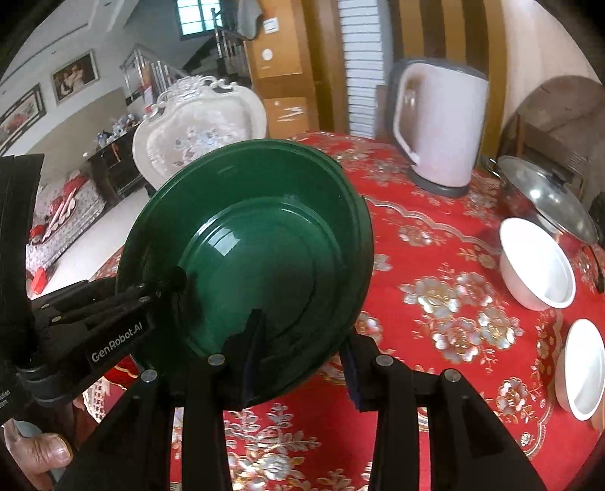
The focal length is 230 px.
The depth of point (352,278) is 10.0 cm.
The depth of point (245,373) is 7.5 cm.
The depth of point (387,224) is 32.1 cm.
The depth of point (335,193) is 13.7 cm.
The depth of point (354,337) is 9.4 cm.
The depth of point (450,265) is 25.6 cm.
